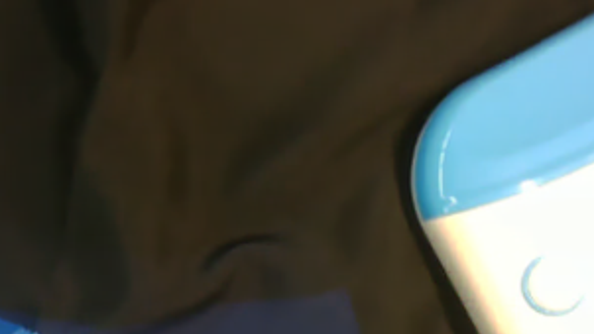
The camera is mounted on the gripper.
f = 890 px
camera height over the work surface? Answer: 36.3 centimetres
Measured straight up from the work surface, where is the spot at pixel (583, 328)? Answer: 2.9 centimetres
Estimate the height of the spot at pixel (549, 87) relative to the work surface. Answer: 1.9 centimetres
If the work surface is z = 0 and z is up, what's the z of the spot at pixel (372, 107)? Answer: 0.0 centimetres
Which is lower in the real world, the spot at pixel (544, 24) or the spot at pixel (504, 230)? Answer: The spot at pixel (544, 24)
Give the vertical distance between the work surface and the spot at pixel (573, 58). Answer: 1.7 centimetres
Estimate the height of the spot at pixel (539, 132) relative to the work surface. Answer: 2.2 centimetres
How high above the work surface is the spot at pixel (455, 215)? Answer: 2.0 centimetres
